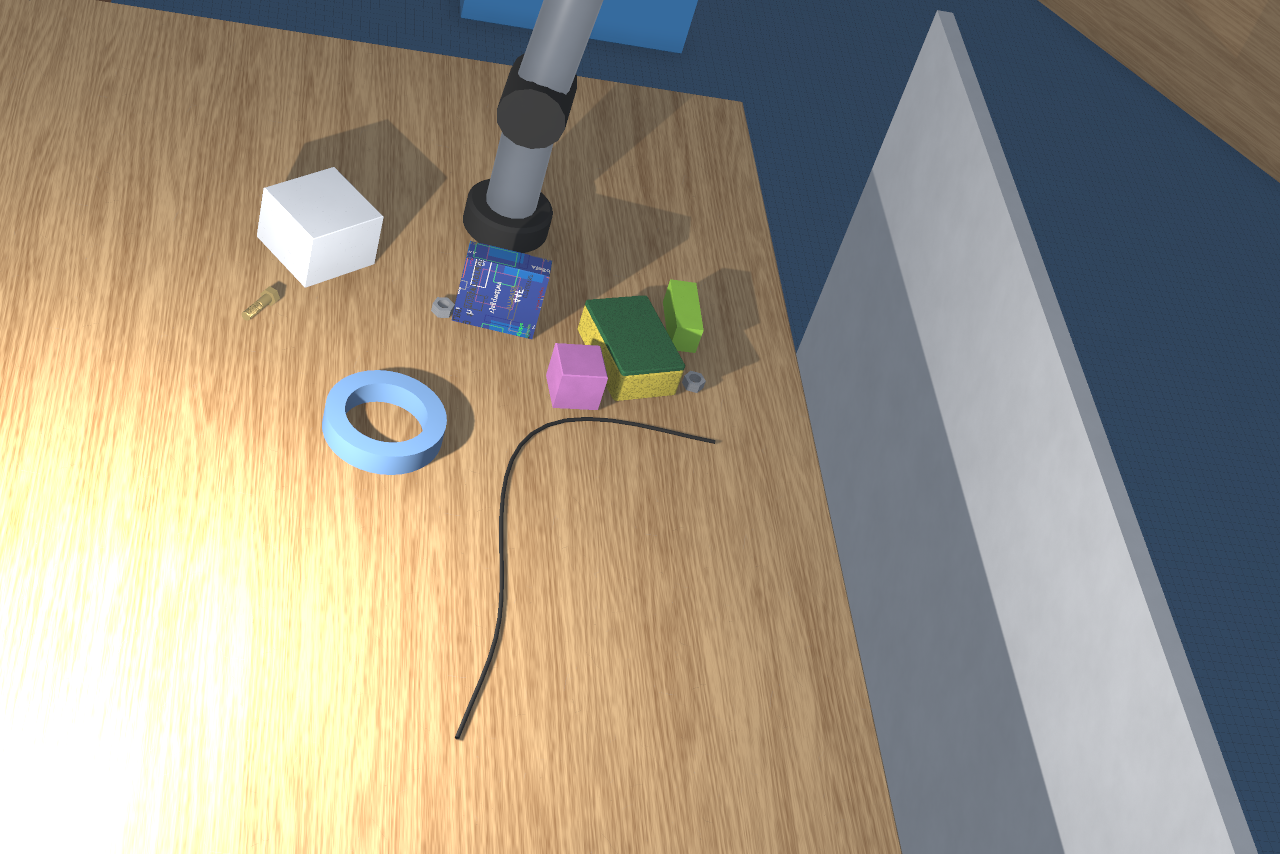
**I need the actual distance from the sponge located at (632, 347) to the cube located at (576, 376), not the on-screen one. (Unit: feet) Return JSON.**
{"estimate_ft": 0.3}

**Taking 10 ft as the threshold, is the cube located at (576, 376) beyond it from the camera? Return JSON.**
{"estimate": false}

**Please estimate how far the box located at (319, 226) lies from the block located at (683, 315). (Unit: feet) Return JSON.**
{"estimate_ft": 1.2}

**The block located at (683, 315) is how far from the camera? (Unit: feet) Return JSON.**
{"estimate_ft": 6.4}

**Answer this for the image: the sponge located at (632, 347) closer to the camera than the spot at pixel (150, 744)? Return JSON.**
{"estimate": false}

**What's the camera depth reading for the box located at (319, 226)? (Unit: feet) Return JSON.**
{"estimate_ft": 6.1}

